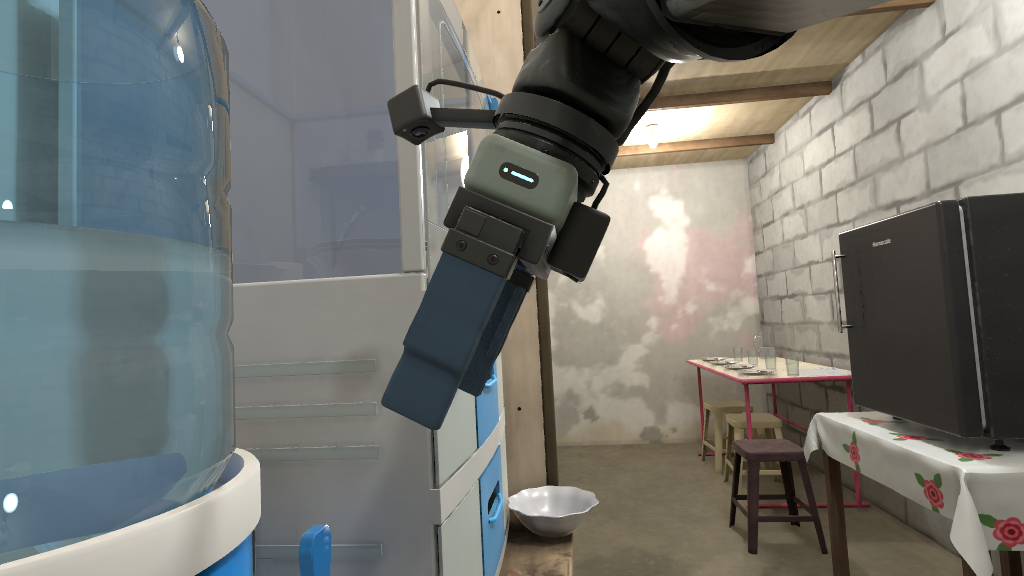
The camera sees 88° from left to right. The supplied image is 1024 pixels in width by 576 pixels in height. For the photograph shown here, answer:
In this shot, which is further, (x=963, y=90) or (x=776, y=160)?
(x=776, y=160)

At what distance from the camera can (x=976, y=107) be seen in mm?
2063

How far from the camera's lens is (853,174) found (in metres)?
2.968

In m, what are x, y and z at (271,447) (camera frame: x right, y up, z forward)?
(-0.230, -0.152, 0.507)

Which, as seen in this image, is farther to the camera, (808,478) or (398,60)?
(808,478)

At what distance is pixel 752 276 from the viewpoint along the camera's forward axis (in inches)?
181.68

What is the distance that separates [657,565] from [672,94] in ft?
8.483

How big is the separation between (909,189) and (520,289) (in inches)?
113.82

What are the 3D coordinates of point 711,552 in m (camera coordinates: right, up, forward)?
(0.932, -1.235, 2.477)

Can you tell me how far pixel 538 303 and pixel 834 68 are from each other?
295.6 cm

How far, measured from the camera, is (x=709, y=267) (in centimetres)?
466.1

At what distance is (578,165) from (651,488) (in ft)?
11.676

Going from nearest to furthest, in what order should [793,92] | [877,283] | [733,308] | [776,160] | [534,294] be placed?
[534,294]
[877,283]
[793,92]
[776,160]
[733,308]

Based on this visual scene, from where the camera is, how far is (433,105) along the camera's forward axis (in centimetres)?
31.3

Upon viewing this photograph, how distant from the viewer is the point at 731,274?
463.6 centimetres

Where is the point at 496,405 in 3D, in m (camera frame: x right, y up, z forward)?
(-0.023, -0.172, 0.779)

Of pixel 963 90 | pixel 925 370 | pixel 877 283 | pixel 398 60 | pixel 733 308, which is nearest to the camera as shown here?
pixel 398 60

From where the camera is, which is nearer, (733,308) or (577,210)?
(577,210)

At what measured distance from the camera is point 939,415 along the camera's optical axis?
1.337m

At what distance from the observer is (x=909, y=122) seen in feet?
8.090

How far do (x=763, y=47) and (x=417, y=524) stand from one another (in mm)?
457

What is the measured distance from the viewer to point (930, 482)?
126.8cm

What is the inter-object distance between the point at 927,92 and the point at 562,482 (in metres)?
2.964
